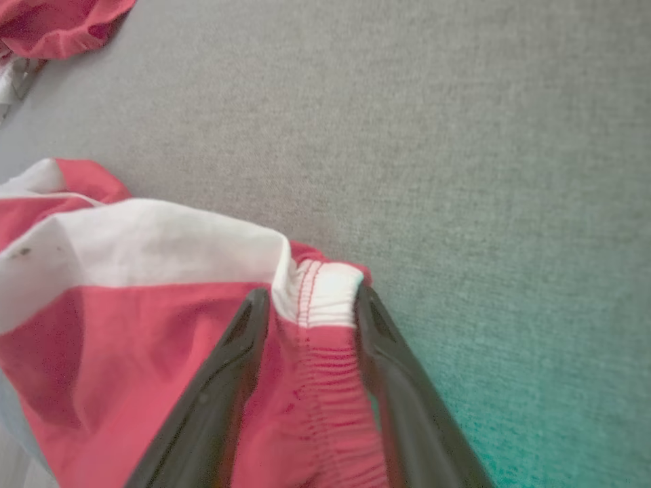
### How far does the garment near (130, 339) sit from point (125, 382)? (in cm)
About 2.4 centimeters apart.

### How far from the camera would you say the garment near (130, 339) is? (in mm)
That's 119 millimeters.

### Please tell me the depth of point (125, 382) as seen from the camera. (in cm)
About 12.7 centimeters from the camera.

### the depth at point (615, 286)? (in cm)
I'd say 9.8 centimeters.

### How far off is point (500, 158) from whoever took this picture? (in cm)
It's roughly 12.1 centimeters from the lens.

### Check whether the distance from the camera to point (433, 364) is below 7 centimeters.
no

